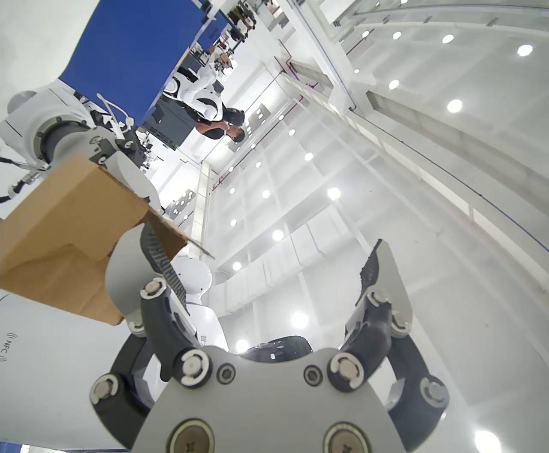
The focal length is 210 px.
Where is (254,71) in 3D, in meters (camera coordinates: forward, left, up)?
(7.121, 0.466, 5.739)

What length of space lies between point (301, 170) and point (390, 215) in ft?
10.065

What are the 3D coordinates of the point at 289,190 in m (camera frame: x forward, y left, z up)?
(6.457, -0.700, 1.306)

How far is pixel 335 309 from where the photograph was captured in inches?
169.44

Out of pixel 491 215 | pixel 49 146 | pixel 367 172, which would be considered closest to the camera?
pixel 49 146

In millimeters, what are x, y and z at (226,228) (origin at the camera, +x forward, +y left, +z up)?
(7484, 1484, 140)

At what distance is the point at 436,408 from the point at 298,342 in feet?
1.903

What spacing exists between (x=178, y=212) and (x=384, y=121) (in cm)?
749.7

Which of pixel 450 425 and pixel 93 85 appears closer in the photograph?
pixel 93 85

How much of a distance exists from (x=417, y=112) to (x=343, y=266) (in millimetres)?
3719

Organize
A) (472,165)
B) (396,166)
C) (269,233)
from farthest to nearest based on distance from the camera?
(269,233)
(396,166)
(472,165)

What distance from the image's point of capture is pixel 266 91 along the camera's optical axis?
7.782 metres

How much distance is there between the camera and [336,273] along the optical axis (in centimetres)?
464.9

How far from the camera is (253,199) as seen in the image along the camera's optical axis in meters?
7.246

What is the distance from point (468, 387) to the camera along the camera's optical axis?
2456mm

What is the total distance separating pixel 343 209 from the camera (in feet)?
17.174

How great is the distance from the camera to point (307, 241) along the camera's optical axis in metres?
5.391

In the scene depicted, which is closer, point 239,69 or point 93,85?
point 93,85

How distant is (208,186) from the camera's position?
8.505 metres

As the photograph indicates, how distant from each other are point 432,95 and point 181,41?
204.89 inches

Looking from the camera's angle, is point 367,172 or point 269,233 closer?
point 367,172

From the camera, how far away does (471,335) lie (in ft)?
9.284

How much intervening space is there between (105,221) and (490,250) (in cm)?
489.0
